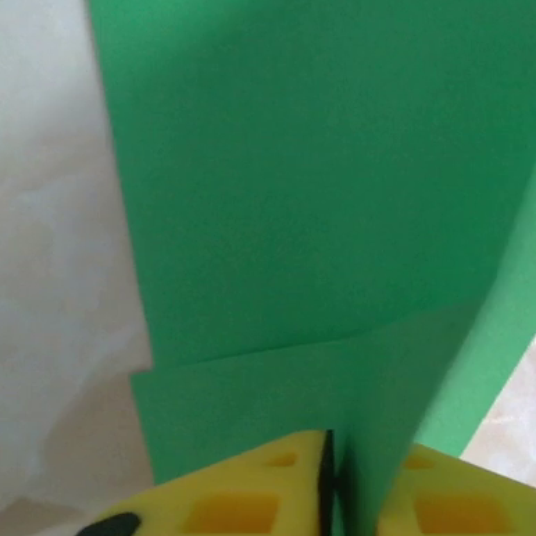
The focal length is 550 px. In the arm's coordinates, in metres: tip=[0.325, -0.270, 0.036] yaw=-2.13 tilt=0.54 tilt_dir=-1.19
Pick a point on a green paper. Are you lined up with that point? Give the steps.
Green paper: at (332, 92)
Going straight down, the gripper lands at: (348, 459)
Error right in the picture ≈ 0.003 m
Error up in the picture ≈ 0.068 m
Picture right, in the arm's axes = (cos(yaw), sin(yaw)) = (cos(-2.13), sin(-2.13)) = (-0.531, -0.848)
Picture up, in the arm's axes = (-sin(yaw), cos(yaw)) = (0.848, -0.531)
Move = error right × picture right + error up × picture up = 0.003 × (-0.531, -0.848) + 0.068 × (0.848, -0.531) = (0.056, -0.039) m
Goal = tip + move = (0.325, -0.270) + (0.056, -0.039) = (0.381, -0.309) m
Length of the move = √(0.056² + (-0.039)²) = 0.068 m
Lined up (within 0.02 m)? 0.068 ≥ 0.02, so no
